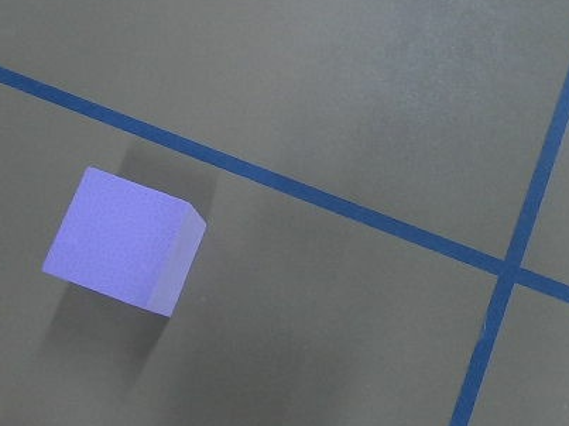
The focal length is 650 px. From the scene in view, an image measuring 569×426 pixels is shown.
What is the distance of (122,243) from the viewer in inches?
13.79

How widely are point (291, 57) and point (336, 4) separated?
49mm

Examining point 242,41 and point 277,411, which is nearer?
point 277,411

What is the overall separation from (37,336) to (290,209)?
0.173m

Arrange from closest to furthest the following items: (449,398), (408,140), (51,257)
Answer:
(51,257) → (449,398) → (408,140)

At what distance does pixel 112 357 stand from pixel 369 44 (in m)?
0.259

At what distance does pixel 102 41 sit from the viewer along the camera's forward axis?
440mm

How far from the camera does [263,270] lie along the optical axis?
405mm

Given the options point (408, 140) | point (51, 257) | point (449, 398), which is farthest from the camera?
point (408, 140)

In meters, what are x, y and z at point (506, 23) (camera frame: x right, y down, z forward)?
(0.149, -0.128, 0.433)

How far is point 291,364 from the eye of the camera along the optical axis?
39.3 centimetres

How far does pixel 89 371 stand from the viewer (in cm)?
39.6

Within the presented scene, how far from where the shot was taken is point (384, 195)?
1.353ft

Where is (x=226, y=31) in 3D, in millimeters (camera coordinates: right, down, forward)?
(-39, -123, 438)

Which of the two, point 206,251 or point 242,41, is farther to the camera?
point 242,41

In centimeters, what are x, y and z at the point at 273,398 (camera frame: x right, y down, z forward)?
(-0.7, 11.0, 39.0)

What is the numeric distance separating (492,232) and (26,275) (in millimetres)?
292

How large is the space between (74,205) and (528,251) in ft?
0.889

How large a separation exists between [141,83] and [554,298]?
0.296m

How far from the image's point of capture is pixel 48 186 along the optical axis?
1.379 feet

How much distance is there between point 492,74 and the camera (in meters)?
0.426

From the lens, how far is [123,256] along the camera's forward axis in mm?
349

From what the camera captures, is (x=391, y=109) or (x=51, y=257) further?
(x=391, y=109)
